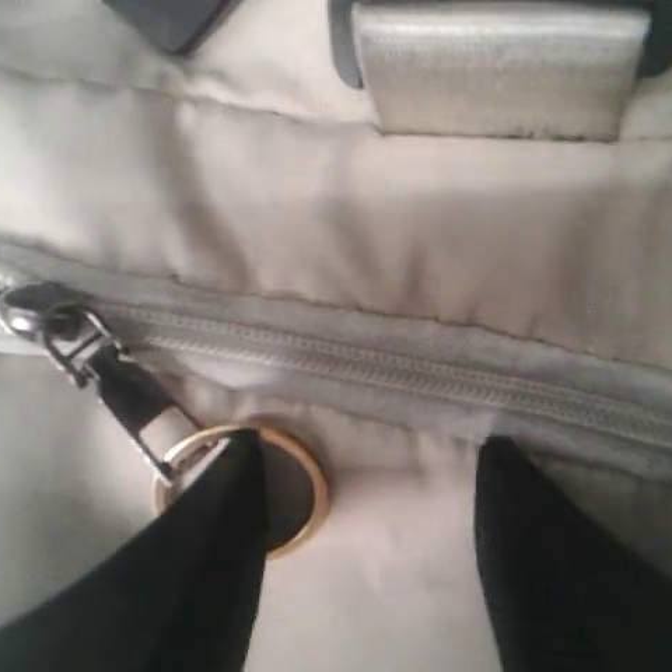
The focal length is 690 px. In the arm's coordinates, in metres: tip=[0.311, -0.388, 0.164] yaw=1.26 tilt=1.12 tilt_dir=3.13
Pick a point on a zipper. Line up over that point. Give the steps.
Zipper: at (321, 346)
Going straight down, the gripper lands at: (370, 488)
Offset right in the image: about 0.005 m, after correcting for the viewing angle (in raw pixels, the point is left of the landing spot)
Offset up in the image: about 0.014 m
Image right, in the arm's axes = (cos(yaw), sin(yaw)) = (cos(1.26), sin(1.26)) = (0.306, 0.952)
Image up, in the arm's axes = (-sin(yaw), cos(yaw)) = (-0.952, 0.306)
Move = offset right * image right + offset up * image up = 0.005 * (0.306, 0.952) + 0.014 * (-0.952, 0.306) = (-0.012, 0.009) m
Goal = tip + move = (0.311, -0.388) + (-0.012, 0.009) = (0.299, -0.379) m
Distance to move = sqrt((-0.012)^2 + 0.009^2) = 0.015 m
Lined up before the move (within 0.02 m)? 0.015 < 0.02, so yes
